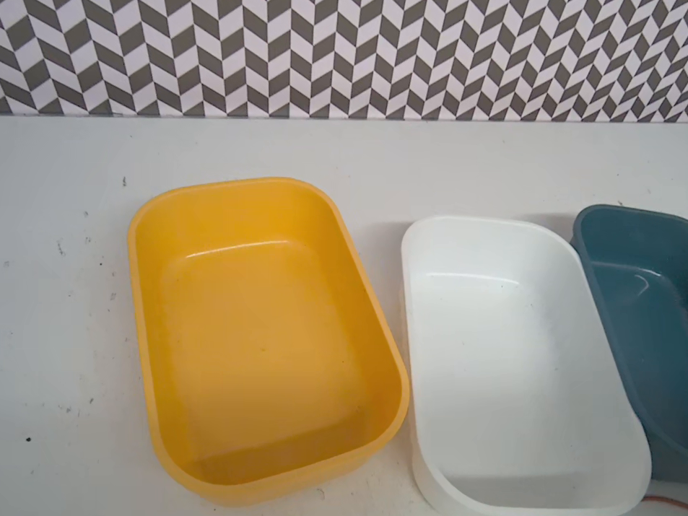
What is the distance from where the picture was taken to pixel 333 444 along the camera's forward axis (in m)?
0.356

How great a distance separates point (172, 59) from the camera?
1.857 ft

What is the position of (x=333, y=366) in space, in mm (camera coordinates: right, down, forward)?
(-6, 89, 404)

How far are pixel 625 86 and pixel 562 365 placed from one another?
46.6 cm

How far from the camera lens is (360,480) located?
34.3 centimetres

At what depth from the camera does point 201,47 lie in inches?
22.24

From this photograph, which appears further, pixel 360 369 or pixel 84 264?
pixel 84 264

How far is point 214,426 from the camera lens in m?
0.355

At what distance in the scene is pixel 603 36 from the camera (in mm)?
639

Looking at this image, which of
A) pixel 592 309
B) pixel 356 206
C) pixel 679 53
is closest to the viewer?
pixel 592 309

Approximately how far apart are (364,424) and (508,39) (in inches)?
19.27

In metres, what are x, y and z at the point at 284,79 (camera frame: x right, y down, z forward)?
(-0.065, -0.193, 0.604)

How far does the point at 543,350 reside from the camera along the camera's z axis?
1.447 feet

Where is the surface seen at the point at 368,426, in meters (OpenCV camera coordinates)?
(0.021, 0.123, 0.361)

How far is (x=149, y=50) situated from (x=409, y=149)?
0.308 m

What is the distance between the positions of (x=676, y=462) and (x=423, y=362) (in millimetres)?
202

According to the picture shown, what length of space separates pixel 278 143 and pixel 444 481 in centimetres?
41.4

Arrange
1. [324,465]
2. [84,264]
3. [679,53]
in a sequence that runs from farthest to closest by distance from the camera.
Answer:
[679,53] → [84,264] → [324,465]

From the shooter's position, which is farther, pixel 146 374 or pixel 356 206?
pixel 356 206

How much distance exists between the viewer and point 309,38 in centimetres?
57.8

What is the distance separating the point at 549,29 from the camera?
620 mm

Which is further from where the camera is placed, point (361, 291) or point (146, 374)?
point (361, 291)

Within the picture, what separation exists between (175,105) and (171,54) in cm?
5.4
